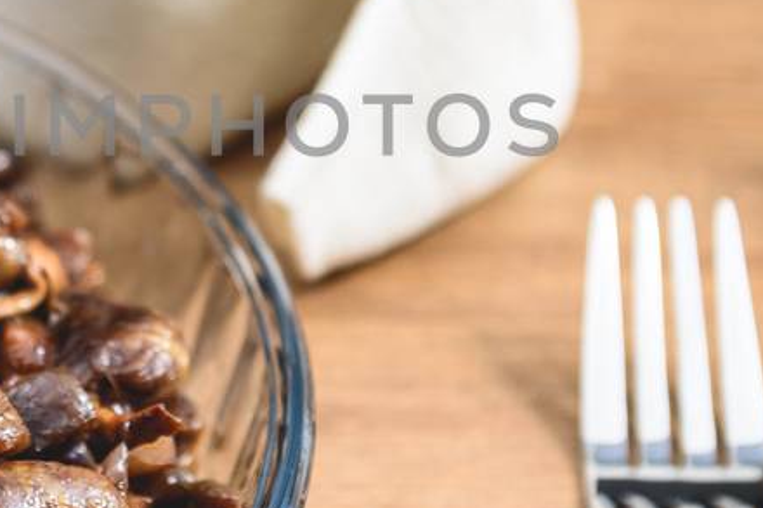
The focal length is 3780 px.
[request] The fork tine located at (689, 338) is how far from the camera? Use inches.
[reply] I'd say 21 in.
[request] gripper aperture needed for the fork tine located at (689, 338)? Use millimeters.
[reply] Around 4 mm across.
